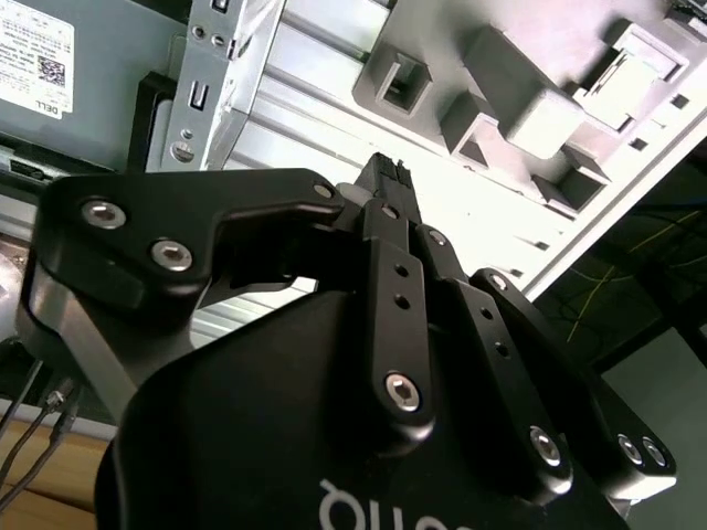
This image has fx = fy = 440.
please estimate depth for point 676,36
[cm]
30.3cm
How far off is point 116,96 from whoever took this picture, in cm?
18.3cm
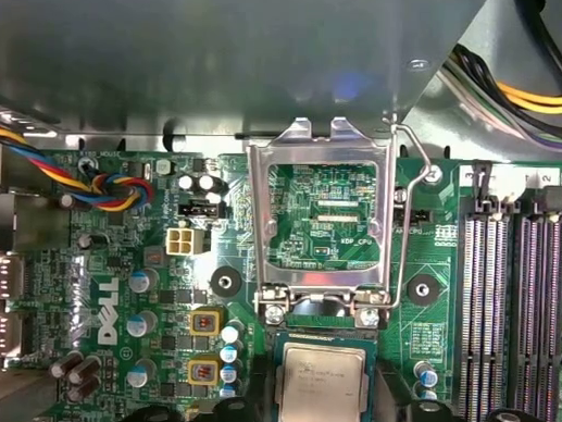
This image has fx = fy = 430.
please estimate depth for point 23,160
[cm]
15.7cm
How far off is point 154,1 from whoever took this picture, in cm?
7.5cm
